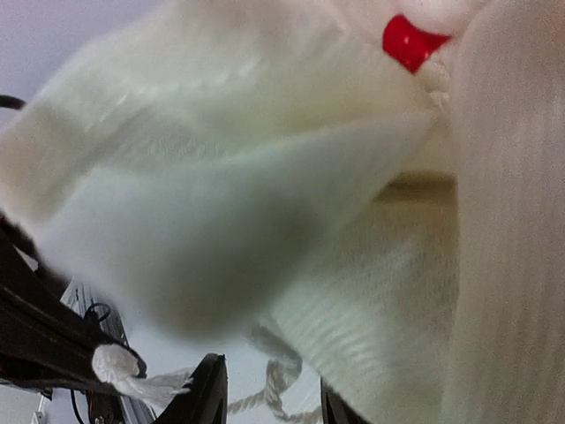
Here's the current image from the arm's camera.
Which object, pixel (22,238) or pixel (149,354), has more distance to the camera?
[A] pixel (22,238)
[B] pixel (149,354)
[B]
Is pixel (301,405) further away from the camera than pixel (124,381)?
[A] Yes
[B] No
[A]
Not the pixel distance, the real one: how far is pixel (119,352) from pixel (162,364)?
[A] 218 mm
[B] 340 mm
[A]
